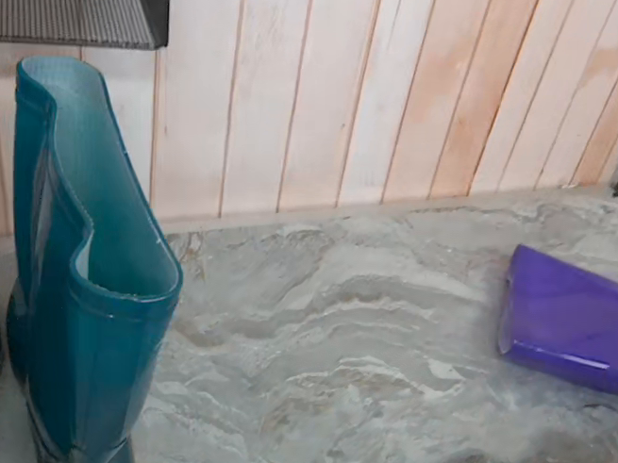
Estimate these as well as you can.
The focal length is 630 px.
Work out whether point (446, 258) or point (574, 413) is the more distant one.
point (446, 258)
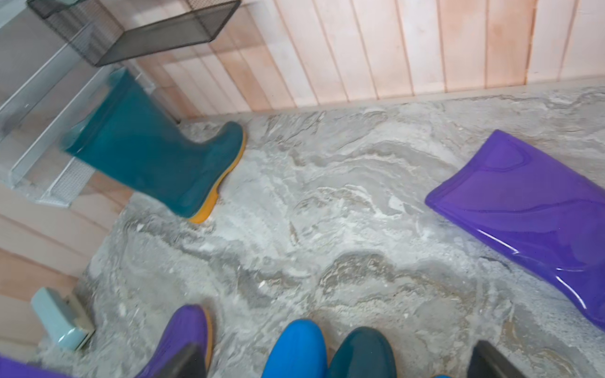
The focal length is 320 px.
Work out whether point (239, 258) or point (224, 355) is the more distant one.
point (239, 258)
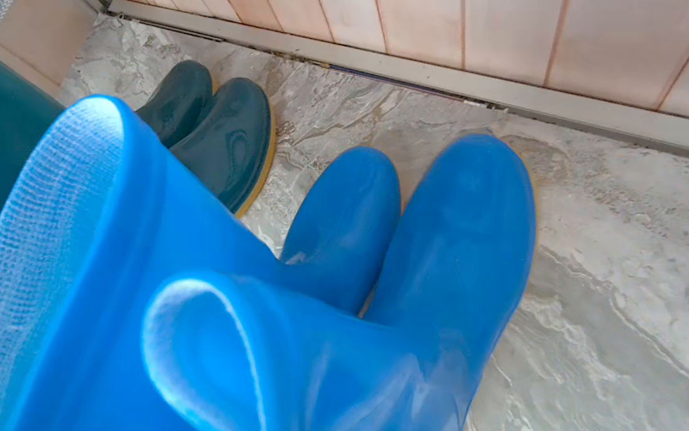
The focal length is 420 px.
Work out whether point (313, 120) or point (71, 25) is the more distant one.
point (71, 25)
